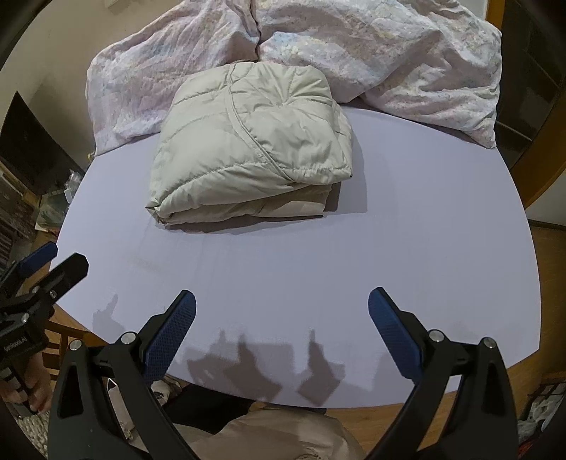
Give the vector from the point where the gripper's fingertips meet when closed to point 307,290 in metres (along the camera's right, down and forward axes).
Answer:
(0.031, 0.038, 0.137)

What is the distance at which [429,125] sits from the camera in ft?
1.211

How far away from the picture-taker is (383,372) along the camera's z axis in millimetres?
208

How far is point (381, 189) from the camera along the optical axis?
1.035ft

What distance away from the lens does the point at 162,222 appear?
31.5cm

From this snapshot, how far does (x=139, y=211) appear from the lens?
35.4 cm

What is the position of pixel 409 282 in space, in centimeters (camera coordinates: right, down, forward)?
(17.1, 6.9, 25.2)

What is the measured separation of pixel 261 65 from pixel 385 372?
1.647ft

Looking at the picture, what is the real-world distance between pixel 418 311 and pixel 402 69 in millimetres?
434

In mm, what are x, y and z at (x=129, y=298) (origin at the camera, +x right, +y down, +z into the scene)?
(-254, 112, 284)

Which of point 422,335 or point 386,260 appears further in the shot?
point 386,260

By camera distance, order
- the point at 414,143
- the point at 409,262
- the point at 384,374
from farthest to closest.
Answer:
the point at 414,143 → the point at 409,262 → the point at 384,374

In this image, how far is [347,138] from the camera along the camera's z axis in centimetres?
25.9

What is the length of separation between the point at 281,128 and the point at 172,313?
0.728 ft

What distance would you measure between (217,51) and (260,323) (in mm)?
513

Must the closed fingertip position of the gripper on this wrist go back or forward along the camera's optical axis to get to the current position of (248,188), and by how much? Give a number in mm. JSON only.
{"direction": "forward", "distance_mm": 118}

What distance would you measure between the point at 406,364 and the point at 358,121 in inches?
17.06

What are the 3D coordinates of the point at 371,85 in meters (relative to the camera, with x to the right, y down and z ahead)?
(0.177, -0.289, 0.336)

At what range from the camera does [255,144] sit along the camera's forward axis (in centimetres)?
23.4

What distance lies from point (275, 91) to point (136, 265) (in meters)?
0.367

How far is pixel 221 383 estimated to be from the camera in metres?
0.224

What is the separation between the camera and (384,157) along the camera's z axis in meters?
0.341

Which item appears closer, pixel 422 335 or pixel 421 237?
pixel 422 335

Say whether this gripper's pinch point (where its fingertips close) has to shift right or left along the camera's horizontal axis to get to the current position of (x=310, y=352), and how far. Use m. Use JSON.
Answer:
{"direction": "right", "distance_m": 0.033}

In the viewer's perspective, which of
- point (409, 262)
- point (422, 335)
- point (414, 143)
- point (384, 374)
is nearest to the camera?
point (422, 335)

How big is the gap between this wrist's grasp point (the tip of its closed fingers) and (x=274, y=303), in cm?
14.6
